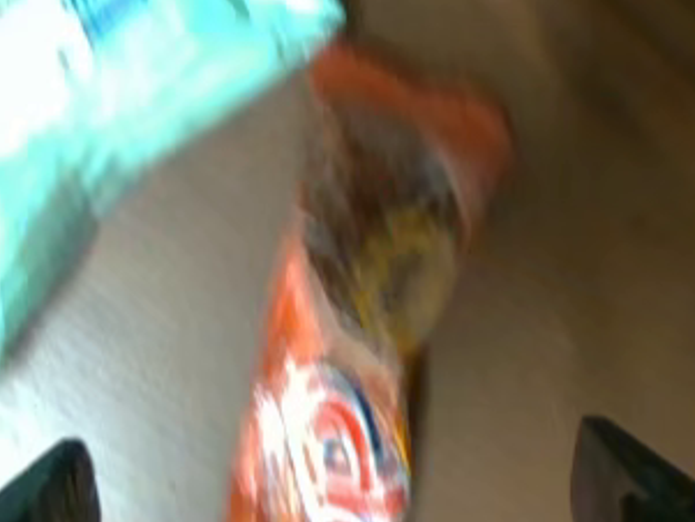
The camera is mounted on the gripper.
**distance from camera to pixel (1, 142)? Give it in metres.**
0.151

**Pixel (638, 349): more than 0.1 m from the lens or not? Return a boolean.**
true

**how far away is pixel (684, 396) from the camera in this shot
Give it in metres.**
0.202

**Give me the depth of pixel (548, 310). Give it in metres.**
0.197

